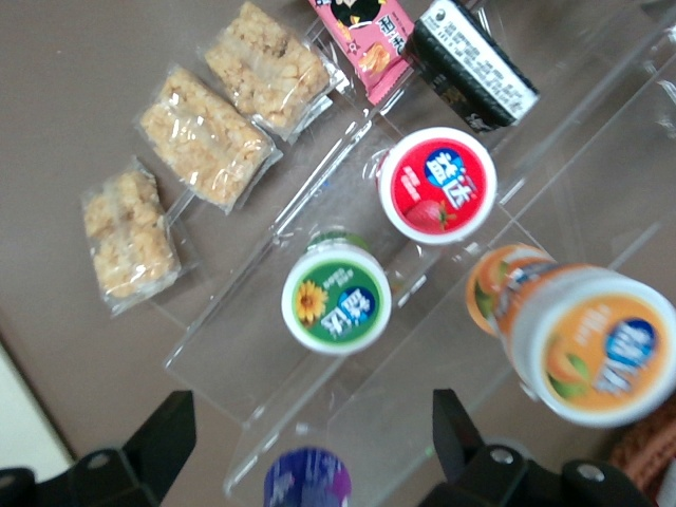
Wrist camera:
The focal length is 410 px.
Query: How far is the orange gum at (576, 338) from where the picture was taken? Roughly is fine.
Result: 140 millimetres
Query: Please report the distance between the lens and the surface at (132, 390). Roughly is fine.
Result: 397 millimetres
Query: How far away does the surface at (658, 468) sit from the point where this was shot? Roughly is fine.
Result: 349 millimetres
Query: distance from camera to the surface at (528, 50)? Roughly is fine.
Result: 339 millimetres
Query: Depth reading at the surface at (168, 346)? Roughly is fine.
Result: 388 millimetres
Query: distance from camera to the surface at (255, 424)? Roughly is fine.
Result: 399 millimetres
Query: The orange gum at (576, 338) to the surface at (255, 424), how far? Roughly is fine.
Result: 338 millimetres
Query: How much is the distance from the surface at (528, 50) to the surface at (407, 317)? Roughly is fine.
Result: 253 millimetres
